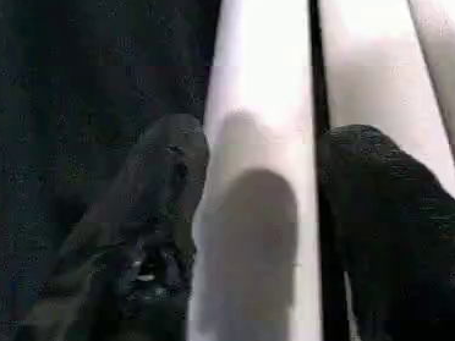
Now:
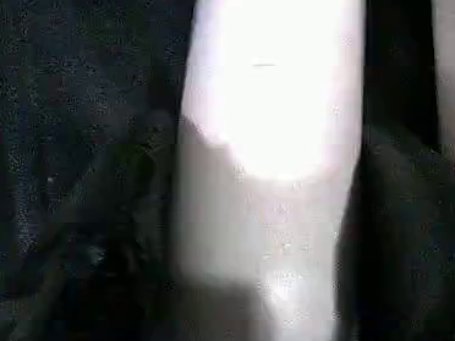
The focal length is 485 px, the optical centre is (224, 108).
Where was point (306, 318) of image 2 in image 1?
out of view
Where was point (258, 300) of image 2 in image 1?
out of view
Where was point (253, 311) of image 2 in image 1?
out of view
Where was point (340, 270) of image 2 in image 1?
out of view
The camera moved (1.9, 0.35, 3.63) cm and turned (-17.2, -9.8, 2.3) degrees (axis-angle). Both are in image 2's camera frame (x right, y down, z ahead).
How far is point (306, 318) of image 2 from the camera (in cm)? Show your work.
Match in image 1: out of view, so can't triangulate
Depth by eye ≈ 8.6 cm
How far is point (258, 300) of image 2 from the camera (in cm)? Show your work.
Match in image 1: out of view, so can't triangulate
Depth by eye ≈ 8.7 cm
